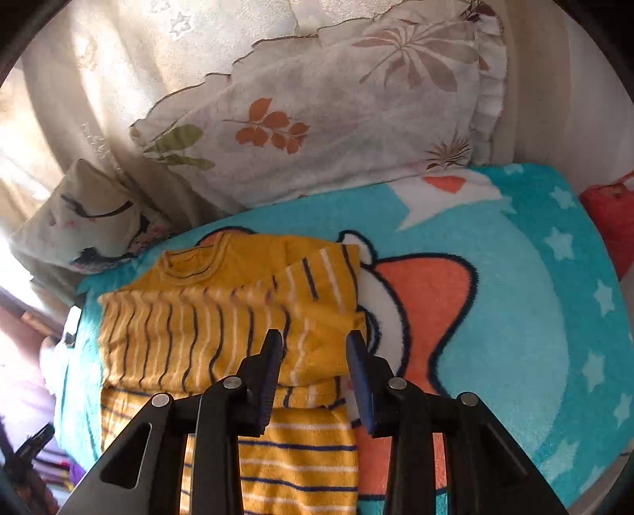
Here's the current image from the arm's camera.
Input: Check if the leaf-print pillow seen at column 317, row 115 is closer to camera than the small mustard-yellow striped sweater seen at column 222, row 317. Answer yes or no.
Output: yes
Input: the depth at the spot at pixel column 442, row 228 in inches? Roughly is fine. Answer in a sentence.
Output: From the viewpoint of this photo, the spot at pixel column 442, row 228 is 10 inches away.
Input: the depth at the spot at pixel column 354, row 237 in inches? Roughly is fine. Answer in a sentence.
Output: The z-distance from the camera to the spot at pixel column 354, row 237 is 11 inches.
Input: Camera-to-spot at pixel column 295, row 373 range in inches? Roughly is fine. Answer in a sentence.
Output: The spot at pixel column 295, row 373 lies at roughly 8 inches from the camera.
Input: Who is nearer to the camera, the spot at pixel column 147, row 422 or the spot at pixel column 254, row 333? Answer in a sentence.
Output: Comparing the spot at pixel column 147, row 422 and the spot at pixel column 254, row 333, the smaller distance from the camera belongs to the spot at pixel column 147, row 422.
Input: How far is the spot at pixel column 333, row 457 from me, looking through this camera in inches? Roughly is fine. Answer in a sentence.
Output: The camera sees the spot at pixel column 333, row 457 at a depth of 6 inches.
Input: Find the real distance, not the image one, between the spot at pixel column 295, row 373 and the small mustard-yellow striped sweater seen at column 222, row 317. (Unit: inches) Roughly is fine. Answer in a sentence.
Output: The actual distance between the spot at pixel column 295, row 373 and the small mustard-yellow striped sweater seen at column 222, row 317 is close to 5 inches.
